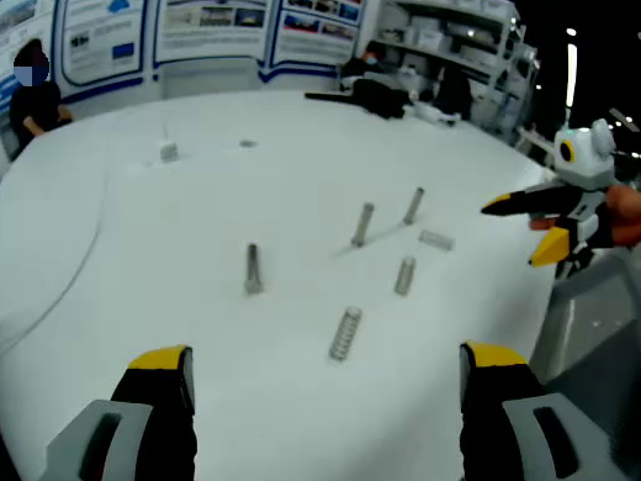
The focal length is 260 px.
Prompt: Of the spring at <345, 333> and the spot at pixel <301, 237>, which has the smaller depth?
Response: That's the spring at <345, 333>.

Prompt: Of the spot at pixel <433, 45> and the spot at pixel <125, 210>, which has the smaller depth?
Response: That's the spot at pixel <125, 210>.

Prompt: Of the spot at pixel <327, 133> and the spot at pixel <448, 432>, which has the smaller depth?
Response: That's the spot at pixel <448, 432>.

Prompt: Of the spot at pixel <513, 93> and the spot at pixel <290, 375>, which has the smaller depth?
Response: That's the spot at pixel <290, 375>.

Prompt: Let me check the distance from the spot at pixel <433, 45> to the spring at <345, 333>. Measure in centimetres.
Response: Around 284.7 centimeters, point to point.

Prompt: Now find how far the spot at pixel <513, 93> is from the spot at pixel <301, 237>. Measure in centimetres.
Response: About 342.0 centimeters apart.

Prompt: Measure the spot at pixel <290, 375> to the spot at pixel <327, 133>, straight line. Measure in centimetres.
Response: Roughly 57.5 centimeters in a straight line.

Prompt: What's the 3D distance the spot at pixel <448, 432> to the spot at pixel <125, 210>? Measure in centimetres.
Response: They're about 45.3 centimeters apart.

